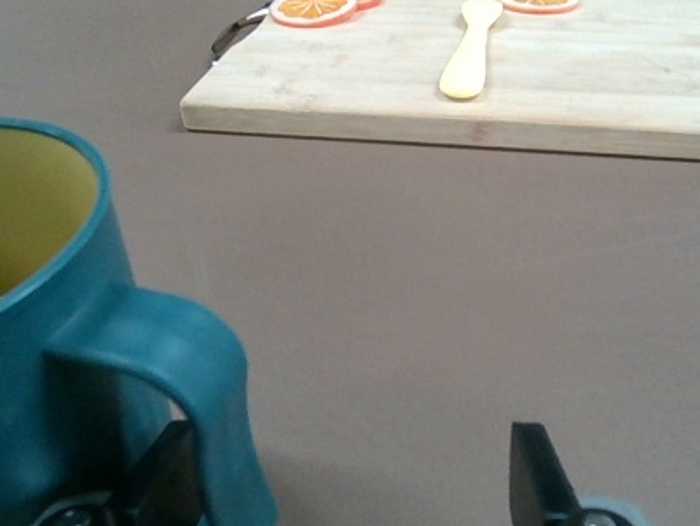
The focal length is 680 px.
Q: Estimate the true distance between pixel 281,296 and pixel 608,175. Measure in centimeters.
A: 16.3
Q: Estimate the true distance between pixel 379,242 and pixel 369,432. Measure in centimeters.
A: 9.3
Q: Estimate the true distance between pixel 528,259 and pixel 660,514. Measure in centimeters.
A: 11.0
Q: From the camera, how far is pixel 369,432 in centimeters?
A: 20.3
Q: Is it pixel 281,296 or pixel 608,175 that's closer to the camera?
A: pixel 281,296
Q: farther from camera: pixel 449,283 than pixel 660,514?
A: yes
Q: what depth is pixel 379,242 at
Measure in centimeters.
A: 27.5
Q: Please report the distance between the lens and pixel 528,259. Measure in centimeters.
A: 26.2
